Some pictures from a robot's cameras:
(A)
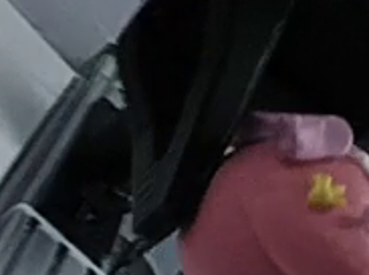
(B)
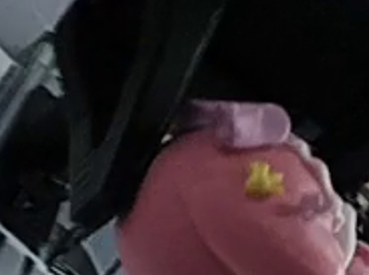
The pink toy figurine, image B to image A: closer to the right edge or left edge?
Right edge.
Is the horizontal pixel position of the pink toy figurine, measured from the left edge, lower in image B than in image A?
Yes.
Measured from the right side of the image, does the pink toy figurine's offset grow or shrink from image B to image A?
Shrink.
